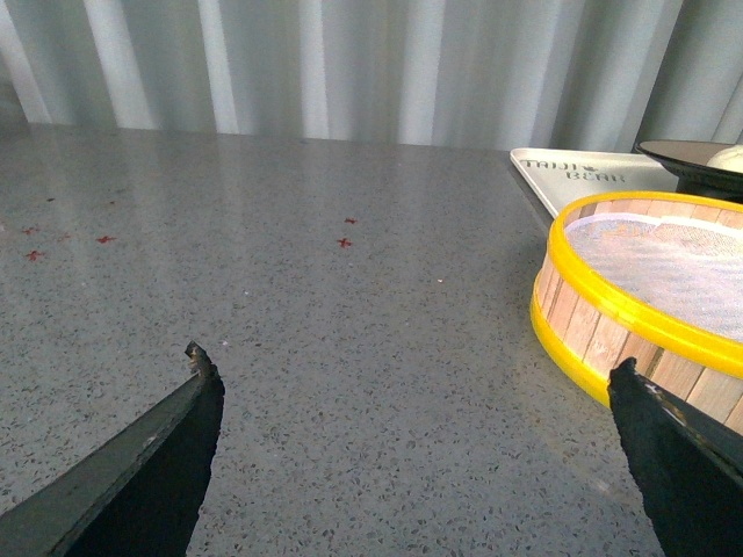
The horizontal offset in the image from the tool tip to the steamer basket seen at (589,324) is 114 mm right.
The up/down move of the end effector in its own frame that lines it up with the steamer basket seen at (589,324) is 79 mm down.
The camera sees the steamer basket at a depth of 259 mm.
